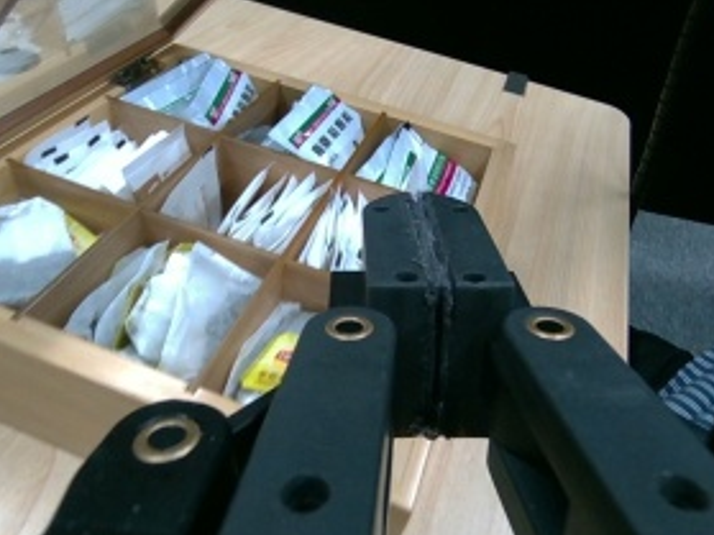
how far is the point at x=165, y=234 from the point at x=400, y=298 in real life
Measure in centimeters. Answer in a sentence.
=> The real-world distance between the point at x=400, y=298 and the point at x=165, y=234 is approximately 18.5 cm.
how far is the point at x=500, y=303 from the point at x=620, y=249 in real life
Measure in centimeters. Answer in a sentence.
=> The real-world distance between the point at x=620, y=249 and the point at x=500, y=303 is approximately 34.5 cm.
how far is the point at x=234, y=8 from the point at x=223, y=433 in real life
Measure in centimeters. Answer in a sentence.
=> The real-world distance between the point at x=223, y=433 and the point at x=234, y=8 is approximately 61.9 cm.
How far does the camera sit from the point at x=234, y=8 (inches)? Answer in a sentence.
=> The point at x=234, y=8 is at a depth of 23.3 in.
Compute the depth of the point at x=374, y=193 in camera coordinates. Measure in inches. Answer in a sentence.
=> In this image, the depth of the point at x=374, y=193 is roughly 11.0 in.
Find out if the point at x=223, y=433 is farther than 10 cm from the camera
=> No.
